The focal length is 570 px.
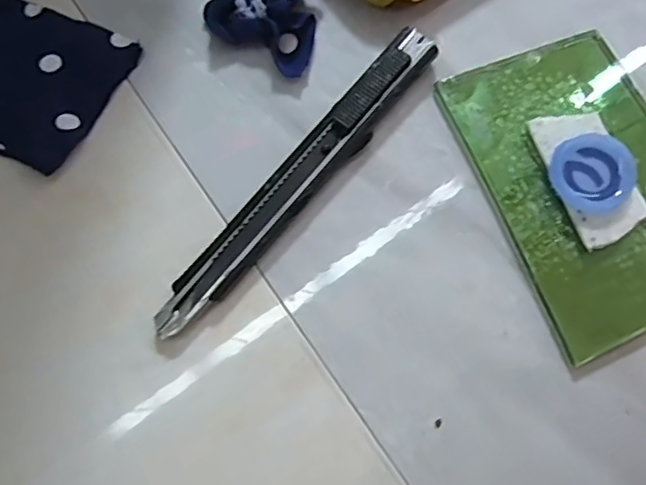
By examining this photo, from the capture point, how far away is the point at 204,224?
0.655 feet

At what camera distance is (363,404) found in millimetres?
184

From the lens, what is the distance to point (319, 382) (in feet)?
0.61

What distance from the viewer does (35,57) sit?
0.21 meters

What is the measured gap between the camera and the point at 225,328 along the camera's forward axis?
0.19 m

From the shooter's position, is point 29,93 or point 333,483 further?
point 29,93

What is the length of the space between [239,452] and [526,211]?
0.12 m

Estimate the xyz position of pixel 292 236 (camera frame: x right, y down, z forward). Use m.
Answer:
(-0.010, -0.002, 0.198)

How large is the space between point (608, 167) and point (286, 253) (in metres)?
0.11

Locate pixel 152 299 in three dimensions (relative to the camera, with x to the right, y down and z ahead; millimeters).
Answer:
(-56, 19, 193)

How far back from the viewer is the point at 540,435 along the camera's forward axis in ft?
0.59

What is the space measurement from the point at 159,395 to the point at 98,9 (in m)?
0.14

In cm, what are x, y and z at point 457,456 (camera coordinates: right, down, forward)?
(4.2, 6.6, 17.9)

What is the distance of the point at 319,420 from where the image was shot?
185 millimetres

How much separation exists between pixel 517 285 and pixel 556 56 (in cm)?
8.5

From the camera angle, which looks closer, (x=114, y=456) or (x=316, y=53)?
(x=114, y=456)

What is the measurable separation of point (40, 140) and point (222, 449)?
123 mm

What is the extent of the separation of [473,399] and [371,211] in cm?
6.9

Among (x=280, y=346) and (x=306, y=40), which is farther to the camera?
(x=306, y=40)

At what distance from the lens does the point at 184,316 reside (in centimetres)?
18.8

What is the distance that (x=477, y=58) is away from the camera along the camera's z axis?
0.21 meters
